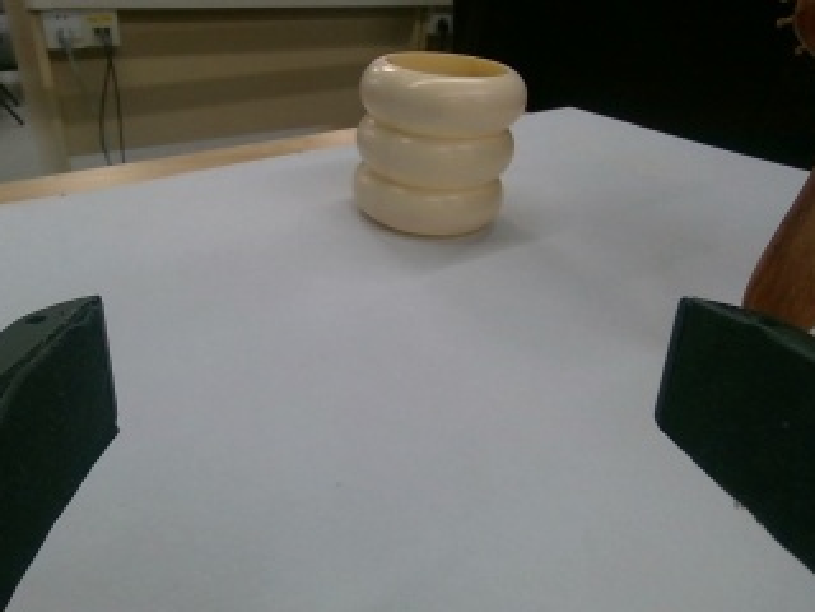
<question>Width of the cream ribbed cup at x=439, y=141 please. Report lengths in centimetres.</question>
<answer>roughly 9.8 cm</answer>
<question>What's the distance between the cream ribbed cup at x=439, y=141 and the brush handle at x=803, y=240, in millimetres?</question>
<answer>About 181 mm.</answer>
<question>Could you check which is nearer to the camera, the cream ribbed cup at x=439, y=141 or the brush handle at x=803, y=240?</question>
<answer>It looks like the brush handle is nearer.</answer>
